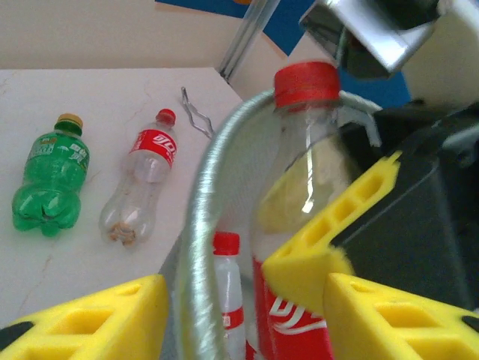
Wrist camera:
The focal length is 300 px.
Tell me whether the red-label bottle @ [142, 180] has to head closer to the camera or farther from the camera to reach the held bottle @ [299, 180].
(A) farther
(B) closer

(B)

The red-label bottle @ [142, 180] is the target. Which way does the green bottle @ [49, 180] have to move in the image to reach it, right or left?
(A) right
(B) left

(A)

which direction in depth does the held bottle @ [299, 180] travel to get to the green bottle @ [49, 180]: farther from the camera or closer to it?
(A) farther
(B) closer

(A)

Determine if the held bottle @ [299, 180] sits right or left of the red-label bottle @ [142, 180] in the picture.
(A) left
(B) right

(B)

